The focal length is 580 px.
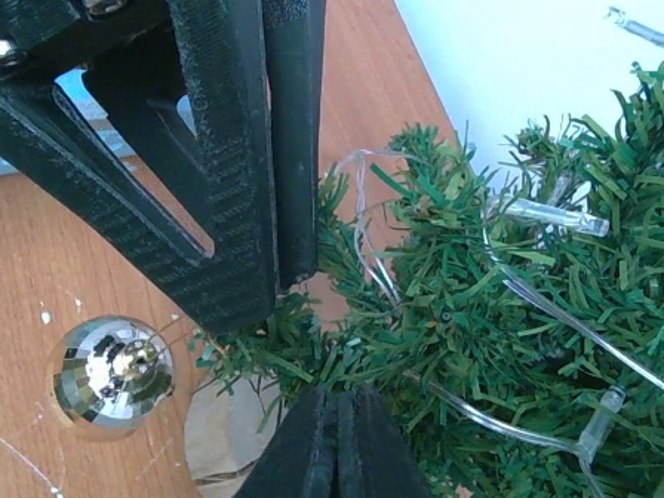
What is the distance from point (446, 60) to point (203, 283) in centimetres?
59.8

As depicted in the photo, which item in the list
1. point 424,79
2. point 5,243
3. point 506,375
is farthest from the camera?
point 424,79

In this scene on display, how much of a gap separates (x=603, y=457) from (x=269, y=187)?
100 mm

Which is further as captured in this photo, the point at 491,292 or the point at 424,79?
the point at 424,79

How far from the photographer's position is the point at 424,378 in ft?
0.471

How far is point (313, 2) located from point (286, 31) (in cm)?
1.1

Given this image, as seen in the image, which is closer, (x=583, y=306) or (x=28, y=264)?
(x=583, y=306)

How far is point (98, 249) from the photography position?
333mm

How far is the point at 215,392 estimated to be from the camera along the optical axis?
1.019 ft

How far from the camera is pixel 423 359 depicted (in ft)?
0.465

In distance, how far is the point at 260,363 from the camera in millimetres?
141

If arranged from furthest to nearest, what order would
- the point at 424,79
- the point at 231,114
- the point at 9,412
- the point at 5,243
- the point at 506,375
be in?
the point at 424,79 → the point at 5,243 → the point at 9,412 → the point at 506,375 → the point at 231,114

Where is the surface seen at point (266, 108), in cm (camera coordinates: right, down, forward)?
(-1.2, -2.6, 10.6)

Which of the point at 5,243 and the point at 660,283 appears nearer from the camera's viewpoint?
the point at 660,283

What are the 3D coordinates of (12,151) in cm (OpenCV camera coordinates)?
(-5.7, -1.7, 10.2)

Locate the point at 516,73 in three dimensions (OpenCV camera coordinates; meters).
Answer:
(0.191, -0.182, 0.587)

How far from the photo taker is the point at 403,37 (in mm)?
637

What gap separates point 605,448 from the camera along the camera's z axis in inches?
5.39

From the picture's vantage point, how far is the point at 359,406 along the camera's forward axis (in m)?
0.085

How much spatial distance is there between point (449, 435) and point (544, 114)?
1.625ft

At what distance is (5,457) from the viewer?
0.270m

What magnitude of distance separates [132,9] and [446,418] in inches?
4.58

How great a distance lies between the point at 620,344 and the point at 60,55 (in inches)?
5.14
